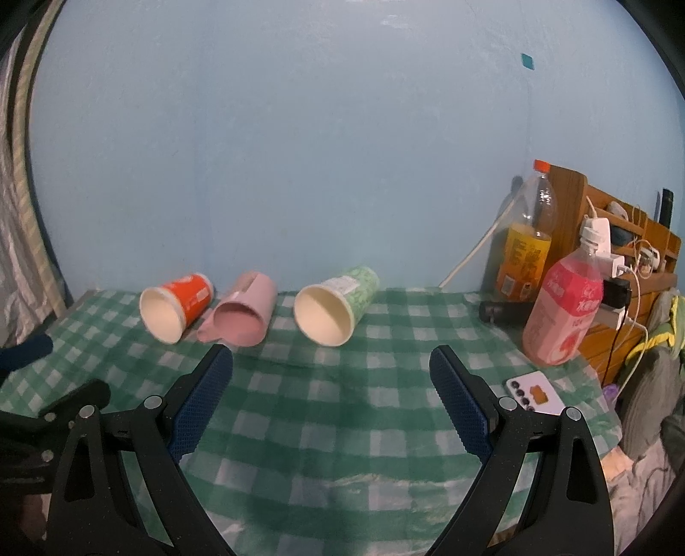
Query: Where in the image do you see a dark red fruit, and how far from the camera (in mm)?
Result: not in this picture
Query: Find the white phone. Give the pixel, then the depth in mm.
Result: (x=533, y=392), 239mm
